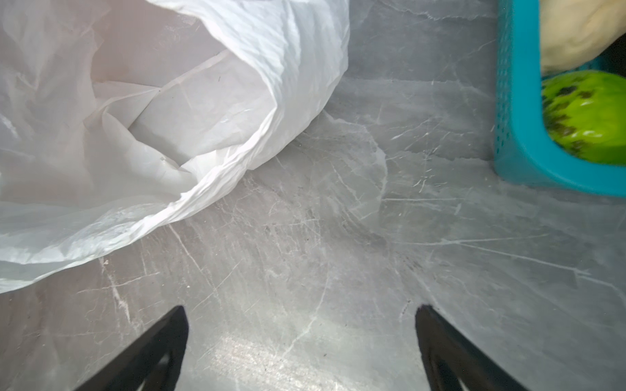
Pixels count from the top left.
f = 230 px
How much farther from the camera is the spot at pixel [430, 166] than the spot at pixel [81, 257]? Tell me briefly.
Looks like 74 millimeters.

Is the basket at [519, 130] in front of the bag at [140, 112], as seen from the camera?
Yes.

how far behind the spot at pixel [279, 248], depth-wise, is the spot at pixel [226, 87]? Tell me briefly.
About 68 millimeters.

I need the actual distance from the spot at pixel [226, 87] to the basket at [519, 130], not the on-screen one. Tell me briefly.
Roughly 320 millimeters in a straight line.

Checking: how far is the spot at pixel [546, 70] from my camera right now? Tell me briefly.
About 194 millimeters.

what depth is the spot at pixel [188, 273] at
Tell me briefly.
265 millimeters from the camera.

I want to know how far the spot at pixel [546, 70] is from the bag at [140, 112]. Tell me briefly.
About 485 millimeters apart.

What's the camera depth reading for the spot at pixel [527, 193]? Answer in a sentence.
It's roughly 209 millimeters from the lens.

